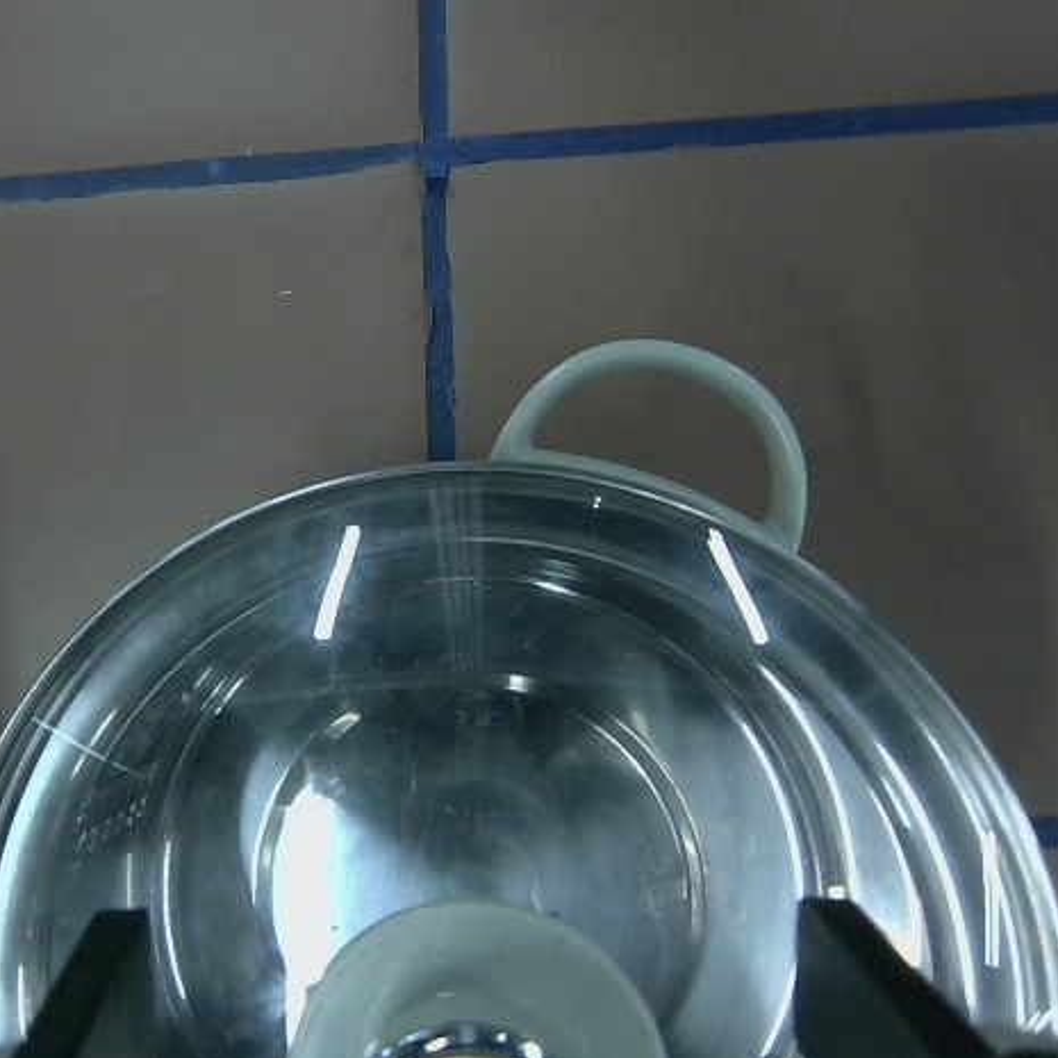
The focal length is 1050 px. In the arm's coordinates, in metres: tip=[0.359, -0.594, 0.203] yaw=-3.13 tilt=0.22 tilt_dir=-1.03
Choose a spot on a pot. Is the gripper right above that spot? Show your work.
Pot: at (535, 681)
Where the gripper would land: (489, 786)
Error right in the image: about 0.015 m
Error up in the image: about 0.031 m
Image right, in the arm's axes = (cos(yaw), sin(yaw)) = (cos(-3.13), sin(-3.13)) = (-1.000, -0.012)
Image up, in the arm's axes = (-sin(yaw), cos(yaw)) = (0.012, -1.000)
Move = error right * image right + error up * image up = 0.015 * (-1.000, -0.012) + 0.031 * (0.012, -1.000) = (-0.015, -0.031) m
New position = tip + move = (0.359, -0.594) + (-0.015, -0.031) = (0.344, -0.625) m
Distance to move = sqrt((-0.015)^2 + (-0.031)^2) = 0.034 m
Lined up (within 0.02 m)? 0.034 >= 0.02, so no
